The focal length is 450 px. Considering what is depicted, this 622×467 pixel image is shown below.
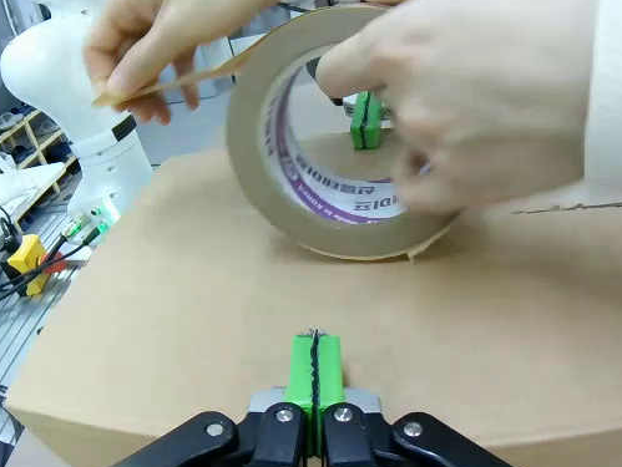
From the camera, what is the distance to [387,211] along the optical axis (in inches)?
8.34

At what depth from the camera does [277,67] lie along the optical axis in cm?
18.1

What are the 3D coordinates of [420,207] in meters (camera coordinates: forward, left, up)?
(0.179, -0.045, 0.011)

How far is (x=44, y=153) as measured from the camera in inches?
116.28

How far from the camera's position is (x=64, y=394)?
0.574ft

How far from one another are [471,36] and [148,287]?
191 millimetres

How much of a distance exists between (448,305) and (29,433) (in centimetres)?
31.1

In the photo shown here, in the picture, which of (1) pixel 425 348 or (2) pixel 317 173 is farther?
(2) pixel 317 173

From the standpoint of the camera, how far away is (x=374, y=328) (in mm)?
178

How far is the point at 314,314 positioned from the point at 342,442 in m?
0.098

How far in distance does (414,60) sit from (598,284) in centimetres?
12.5

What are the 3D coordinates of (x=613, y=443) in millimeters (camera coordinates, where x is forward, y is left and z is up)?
(123, -110, -75)

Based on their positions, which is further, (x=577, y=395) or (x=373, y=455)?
(x=577, y=395)

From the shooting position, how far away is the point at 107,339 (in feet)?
0.653

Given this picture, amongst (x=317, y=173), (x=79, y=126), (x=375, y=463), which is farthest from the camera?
(x=79, y=126)

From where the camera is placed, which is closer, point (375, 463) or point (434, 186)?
point (375, 463)

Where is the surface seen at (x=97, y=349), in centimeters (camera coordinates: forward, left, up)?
(19.5, 10.2, -5.6)

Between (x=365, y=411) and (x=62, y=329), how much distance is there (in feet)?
0.581

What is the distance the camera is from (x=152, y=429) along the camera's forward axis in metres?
0.155

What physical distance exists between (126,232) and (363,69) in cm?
19.3

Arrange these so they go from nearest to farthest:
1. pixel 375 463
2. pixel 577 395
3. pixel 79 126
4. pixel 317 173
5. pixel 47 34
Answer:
pixel 375 463 → pixel 577 395 → pixel 317 173 → pixel 47 34 → pixel 79 126

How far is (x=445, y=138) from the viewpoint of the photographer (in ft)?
0.474

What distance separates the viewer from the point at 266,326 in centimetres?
18.9
